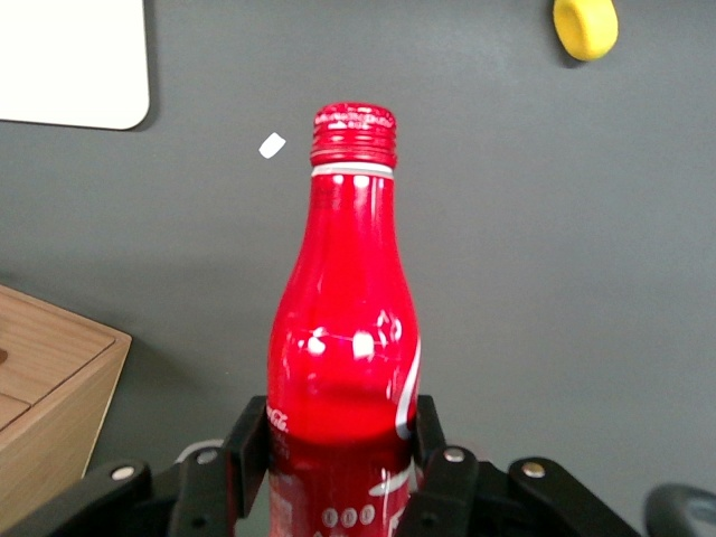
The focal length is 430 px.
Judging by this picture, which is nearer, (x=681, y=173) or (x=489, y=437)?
(x=681, y=173)

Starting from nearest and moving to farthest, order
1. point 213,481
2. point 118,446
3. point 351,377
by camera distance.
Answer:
point 213,481, point 351,377, point 118,446

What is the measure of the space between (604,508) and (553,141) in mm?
517

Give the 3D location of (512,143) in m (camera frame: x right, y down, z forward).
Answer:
(0.182, -0.153, 0.523)

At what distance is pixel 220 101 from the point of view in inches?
19.49

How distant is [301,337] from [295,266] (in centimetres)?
2.5

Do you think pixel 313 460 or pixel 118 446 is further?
pixel 118 446

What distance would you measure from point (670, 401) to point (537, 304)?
272 mm

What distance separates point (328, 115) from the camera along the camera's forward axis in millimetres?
132

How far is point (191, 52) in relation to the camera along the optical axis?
0.48 metres

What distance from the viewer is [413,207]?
538 mm

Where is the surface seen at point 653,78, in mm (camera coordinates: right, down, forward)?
(347, -227, 509)

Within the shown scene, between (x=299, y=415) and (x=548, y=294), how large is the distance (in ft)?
1.72

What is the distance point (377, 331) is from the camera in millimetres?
128

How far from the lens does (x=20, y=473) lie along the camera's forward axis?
0.41 metres

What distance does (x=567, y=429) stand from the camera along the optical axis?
64.1 centimetres

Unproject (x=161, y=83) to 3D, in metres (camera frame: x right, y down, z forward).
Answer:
(-0.230, -0.212, 0.487)

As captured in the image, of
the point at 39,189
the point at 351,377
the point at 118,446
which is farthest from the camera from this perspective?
the point at 118,446

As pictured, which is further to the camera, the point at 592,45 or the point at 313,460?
the point at 592,45

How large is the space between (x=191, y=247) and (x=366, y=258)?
463 millimetres

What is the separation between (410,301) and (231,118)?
440 millimetres

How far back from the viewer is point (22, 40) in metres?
0.47

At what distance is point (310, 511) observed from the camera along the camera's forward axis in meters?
0.13
